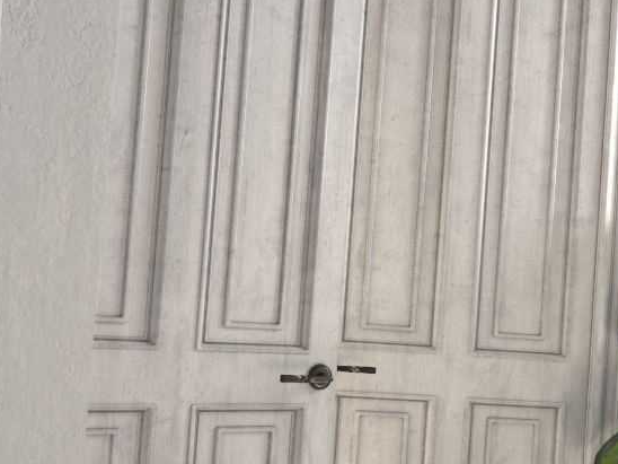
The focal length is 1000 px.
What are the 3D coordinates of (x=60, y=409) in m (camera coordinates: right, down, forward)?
(-0.66, 0.47, 2.70)

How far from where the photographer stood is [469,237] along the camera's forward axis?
3.62 meters

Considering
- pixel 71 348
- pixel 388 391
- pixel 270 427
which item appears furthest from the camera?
pixel 388 391

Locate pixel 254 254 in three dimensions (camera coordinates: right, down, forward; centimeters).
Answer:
(-16, 7, 302)

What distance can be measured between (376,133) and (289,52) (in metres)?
0.63

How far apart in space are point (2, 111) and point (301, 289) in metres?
1.02

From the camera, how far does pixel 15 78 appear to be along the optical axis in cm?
266

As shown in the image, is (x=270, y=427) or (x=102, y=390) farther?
(x=270, y=427)

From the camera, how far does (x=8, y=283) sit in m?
2.64

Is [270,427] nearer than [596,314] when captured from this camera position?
Yes

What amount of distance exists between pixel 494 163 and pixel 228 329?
1.27 m

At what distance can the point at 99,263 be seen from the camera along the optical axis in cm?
280

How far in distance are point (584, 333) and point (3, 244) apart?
2097 mm

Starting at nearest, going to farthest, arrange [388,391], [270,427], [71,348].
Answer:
[71,348]
[270,427]
[388,391]

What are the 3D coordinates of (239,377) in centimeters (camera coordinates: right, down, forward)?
(-20, 43, 297)

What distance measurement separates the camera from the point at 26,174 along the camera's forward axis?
2667 mm

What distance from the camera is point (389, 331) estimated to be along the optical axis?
359 cm

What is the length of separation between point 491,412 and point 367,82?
1282 millimetres

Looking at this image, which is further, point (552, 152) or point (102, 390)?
point (552, 152)

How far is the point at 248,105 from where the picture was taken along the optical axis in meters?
3.02

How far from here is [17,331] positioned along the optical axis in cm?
265

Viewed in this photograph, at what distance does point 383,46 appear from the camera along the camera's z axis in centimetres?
363

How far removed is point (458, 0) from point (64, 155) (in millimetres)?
1655
